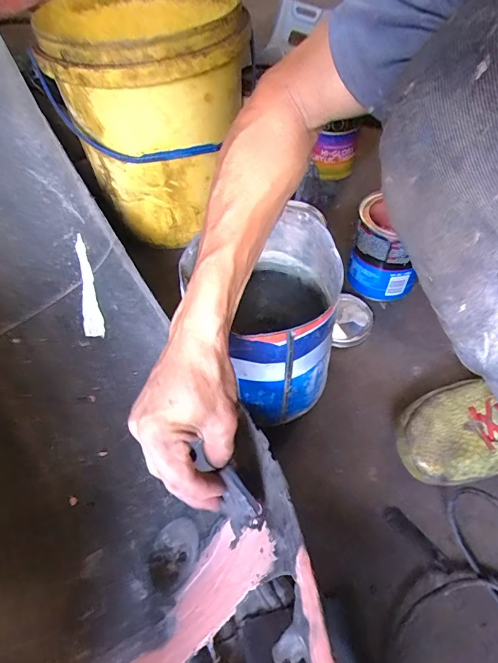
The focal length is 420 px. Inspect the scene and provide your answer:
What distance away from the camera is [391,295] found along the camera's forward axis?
1.989 ft

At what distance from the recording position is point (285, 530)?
0.271 meters

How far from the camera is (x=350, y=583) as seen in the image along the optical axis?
1.339ft

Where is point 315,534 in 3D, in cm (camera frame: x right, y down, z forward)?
(6.8, 21.0, 43.2)

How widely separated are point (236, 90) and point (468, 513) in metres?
0.593

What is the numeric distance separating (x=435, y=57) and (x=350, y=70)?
0.102 m

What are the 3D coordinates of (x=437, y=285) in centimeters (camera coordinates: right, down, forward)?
(10.9, -2.7, 24.7)

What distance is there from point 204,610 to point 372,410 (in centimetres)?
30.5

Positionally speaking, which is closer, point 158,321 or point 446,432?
point 446,432

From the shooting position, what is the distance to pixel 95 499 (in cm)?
45.1

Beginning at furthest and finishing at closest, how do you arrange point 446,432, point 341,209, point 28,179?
point 341,209 > point 28,179 > point 446,432

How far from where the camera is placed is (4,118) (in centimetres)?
55.5

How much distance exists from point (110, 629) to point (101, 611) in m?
0.021

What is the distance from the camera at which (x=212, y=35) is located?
1.613 ft

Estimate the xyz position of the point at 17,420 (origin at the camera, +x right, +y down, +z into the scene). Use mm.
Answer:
(-282, 109, 500)

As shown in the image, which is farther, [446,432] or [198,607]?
[446,432]

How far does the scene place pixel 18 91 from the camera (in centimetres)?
55.7

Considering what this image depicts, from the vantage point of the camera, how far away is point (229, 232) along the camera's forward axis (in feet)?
1.037

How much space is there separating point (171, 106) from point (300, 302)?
0.289 metres

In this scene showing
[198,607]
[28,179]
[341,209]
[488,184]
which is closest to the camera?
[488,184]

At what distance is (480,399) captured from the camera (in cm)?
47.0

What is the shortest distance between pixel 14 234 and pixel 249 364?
42.5cm

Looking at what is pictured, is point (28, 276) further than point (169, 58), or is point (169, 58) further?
point (28, 276)
